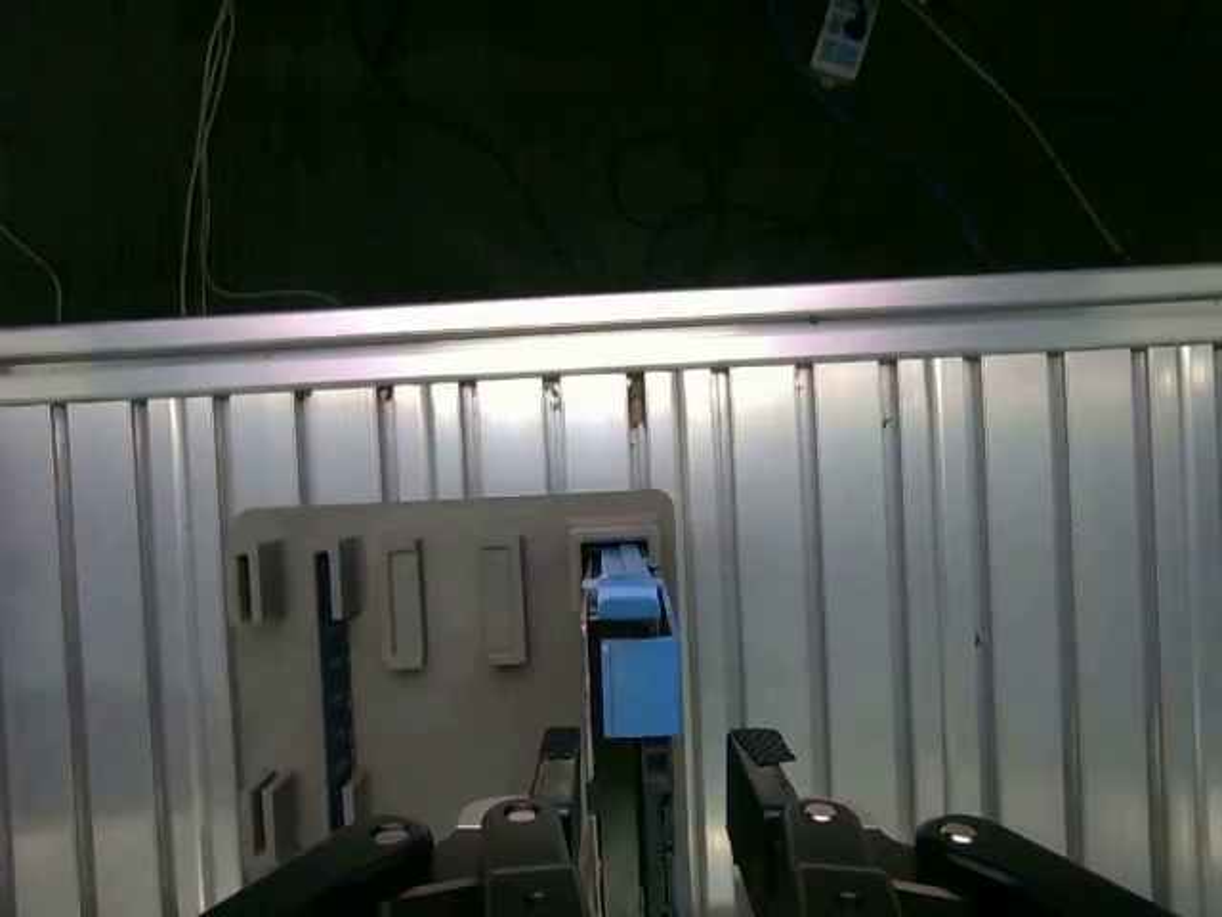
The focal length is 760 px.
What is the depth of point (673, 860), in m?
0.209
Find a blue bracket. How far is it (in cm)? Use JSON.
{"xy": [642, 698], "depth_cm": 20.2}
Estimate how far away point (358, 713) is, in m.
0.356
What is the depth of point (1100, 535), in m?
0.359
